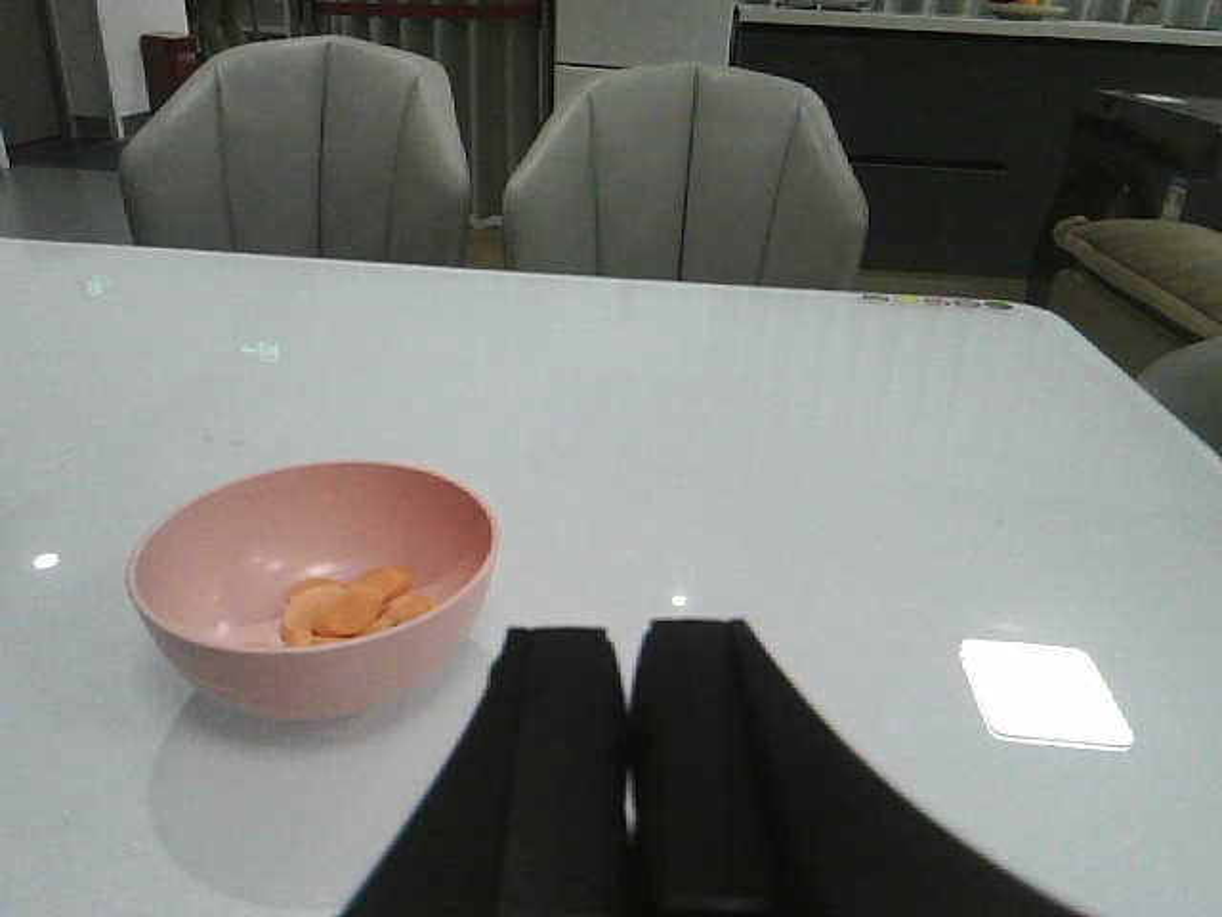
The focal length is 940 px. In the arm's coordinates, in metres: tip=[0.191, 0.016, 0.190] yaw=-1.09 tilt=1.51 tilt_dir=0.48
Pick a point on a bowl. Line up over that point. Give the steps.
Bowl: pixel (214, 572)
Where the gripper would land: below the image
Error right in the image ≈ -0.158 m
Error up in the image ≈ 0.222 m
Image right, in the arm's axes = (cos(yaw), sin(yaw)) = (cos(-1.09), sin(-1.09)) = (0.462, -0.887)
Image up, in the arm's axes = (-sin(yaw), cos(yaw)) = (0.887, 0.462)
Move = error right × image right + error up × image up = -0.158 × (0.462, -0.887) + 0.222 × (0.887, 0.462) = (0.124, 0.243) m
Goal = tip + move = (0.191, 0.016) + (0.124, 0.243) = (0.315, 0.259) m
Distance to move = √(0.124² + 0.243²) = 0.273 m
Already lined up (within 0.02 m)? 0.273 ≥ 0.02, so no
